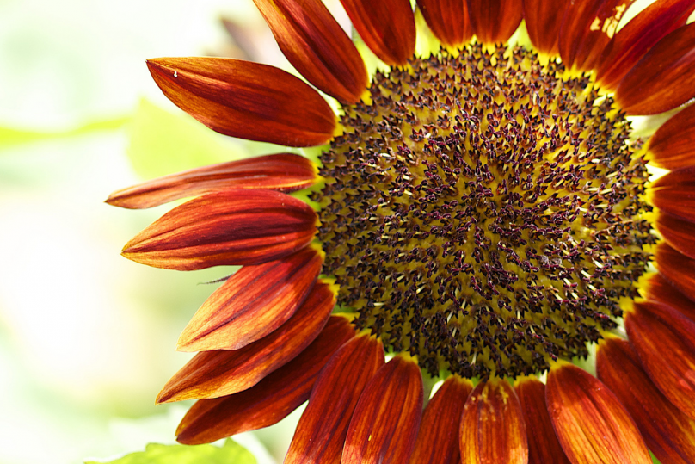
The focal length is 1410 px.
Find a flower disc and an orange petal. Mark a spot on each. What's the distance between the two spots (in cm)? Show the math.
Flower disc: at (484, 213), depth ~ 26.3 cm
Orange petal: at (220, 179), depth ~ 25.5 cm
Offset in the image plane ~ 4.9 cm
Depth offset = 26.3 - 25.5 = 0.8 cm
Distance = sqrt(offset in the image plane**2 + depth offset**2) = sqrt(4.9**2 + 0.8**2) = 5.0 cm
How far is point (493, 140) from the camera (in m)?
0.27
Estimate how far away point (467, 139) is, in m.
0.27
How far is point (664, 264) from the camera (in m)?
0.26
